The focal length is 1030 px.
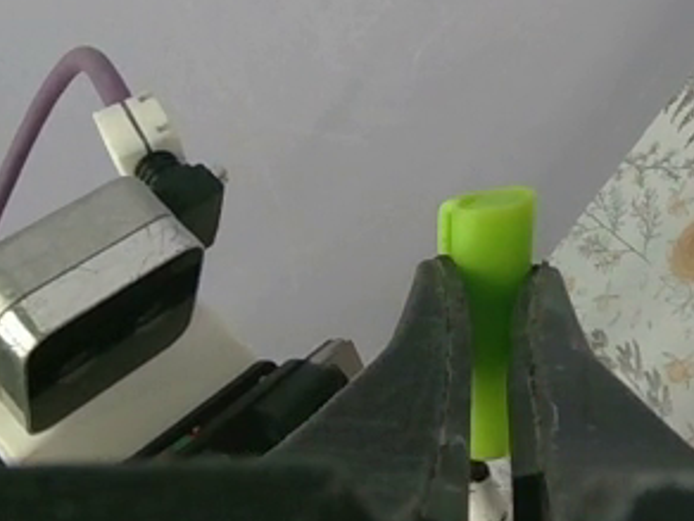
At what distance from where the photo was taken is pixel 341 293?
752 millimetres

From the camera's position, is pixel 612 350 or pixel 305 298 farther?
pixel 305 298

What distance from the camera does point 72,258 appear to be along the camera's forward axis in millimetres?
212

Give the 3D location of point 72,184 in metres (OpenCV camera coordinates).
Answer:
(-0.168, -0.049, 0.678)

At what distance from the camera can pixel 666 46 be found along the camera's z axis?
0.710 meters

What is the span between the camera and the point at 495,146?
721 millimetres

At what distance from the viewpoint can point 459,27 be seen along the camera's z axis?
67.7cm

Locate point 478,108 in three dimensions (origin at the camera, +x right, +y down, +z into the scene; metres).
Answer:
(0.093, -0.106, 0.706)

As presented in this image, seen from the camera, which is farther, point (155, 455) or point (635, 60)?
point (635, 60)

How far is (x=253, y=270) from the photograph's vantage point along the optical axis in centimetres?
73.0

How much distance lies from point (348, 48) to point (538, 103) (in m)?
0.143

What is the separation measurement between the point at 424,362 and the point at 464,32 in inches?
23.65

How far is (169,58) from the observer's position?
0.652m

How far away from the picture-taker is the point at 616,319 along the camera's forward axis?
62.3 cm

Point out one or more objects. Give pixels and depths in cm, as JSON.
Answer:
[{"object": "green cap", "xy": [488, 229], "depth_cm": 13.6}]

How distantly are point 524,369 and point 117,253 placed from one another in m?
0.128

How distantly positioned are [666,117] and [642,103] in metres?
0.062

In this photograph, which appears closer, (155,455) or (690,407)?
(155,455)
